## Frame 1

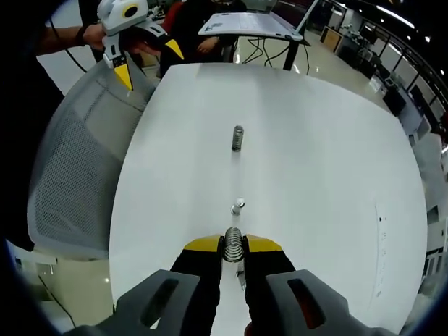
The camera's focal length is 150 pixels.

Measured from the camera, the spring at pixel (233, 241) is 111 millimetres away.
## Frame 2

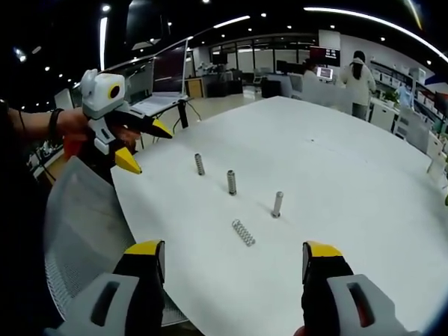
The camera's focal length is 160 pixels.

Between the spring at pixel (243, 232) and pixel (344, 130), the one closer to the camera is the spring at pixel (243, 232).
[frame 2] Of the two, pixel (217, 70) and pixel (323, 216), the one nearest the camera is pixel (323, 216).
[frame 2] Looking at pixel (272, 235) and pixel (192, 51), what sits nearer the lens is pixel (272, 235).
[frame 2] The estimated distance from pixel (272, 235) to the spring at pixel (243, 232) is 50 millimetres.
